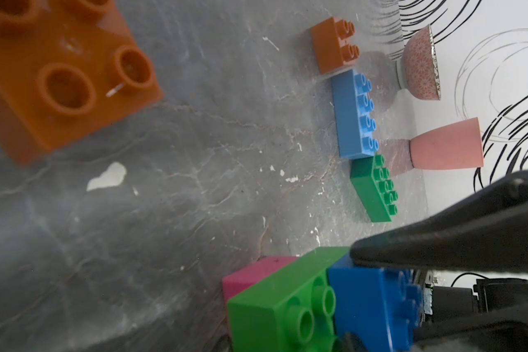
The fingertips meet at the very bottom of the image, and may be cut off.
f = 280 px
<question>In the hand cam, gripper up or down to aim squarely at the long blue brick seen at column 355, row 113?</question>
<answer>up</answer>
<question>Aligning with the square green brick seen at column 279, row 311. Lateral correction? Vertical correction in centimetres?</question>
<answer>left by 0.2, up by 2.4</answer>
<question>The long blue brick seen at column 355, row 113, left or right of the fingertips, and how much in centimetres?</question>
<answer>right by 5.5</answer>
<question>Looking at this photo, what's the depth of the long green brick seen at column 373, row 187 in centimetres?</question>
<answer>24.0</answer>
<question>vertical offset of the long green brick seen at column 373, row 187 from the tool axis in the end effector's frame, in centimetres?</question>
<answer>down by 2.2</answer>
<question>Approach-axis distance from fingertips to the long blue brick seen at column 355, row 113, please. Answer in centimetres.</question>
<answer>15.6</answer>
